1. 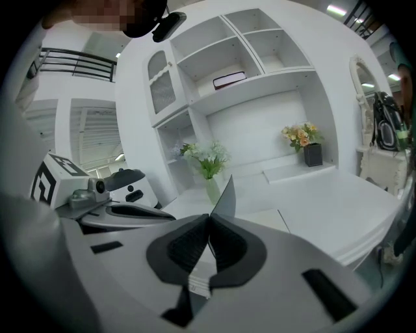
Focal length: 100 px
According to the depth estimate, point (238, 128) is 65.0 cm from the camera.
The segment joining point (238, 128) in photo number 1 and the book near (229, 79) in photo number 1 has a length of 33.4 cm.
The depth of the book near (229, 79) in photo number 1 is 36.8 cm.
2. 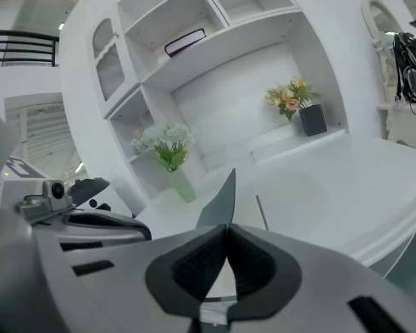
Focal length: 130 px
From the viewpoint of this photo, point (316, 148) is 35.8 cm away.
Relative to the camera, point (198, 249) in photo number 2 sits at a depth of 7.1 cm.
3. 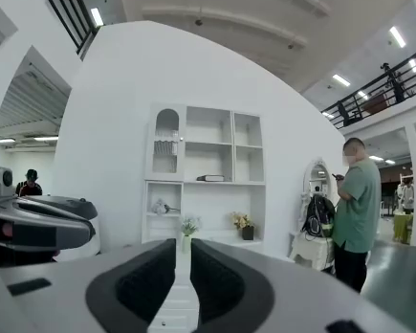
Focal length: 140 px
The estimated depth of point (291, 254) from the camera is 143.9 cm.
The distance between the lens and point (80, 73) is 125.2 cm.
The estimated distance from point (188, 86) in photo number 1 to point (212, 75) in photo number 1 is 25.9 cm.
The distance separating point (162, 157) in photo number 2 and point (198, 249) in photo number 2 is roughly 37.1 cm.
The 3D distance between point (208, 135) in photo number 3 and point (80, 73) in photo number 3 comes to 187.7 cm.
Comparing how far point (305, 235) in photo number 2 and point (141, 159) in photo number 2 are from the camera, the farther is point (141, 159) in photo number 2.
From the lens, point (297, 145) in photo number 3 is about 172.5 cm away.
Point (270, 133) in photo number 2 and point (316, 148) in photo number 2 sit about 28.0 cm from each other.
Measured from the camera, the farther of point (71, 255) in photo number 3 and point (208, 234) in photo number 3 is point (208, 234) in photo number 3.
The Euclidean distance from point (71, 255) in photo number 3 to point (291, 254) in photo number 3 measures 205.3 cm.
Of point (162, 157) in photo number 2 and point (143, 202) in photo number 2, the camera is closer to point (162, 157) in photo number 2.
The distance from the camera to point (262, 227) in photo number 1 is 7.0 cm.
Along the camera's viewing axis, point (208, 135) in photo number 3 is 146.1 cm out.
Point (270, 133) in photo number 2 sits 60.7 cm from the camera.
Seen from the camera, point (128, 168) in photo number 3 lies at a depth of 123.2 cm.
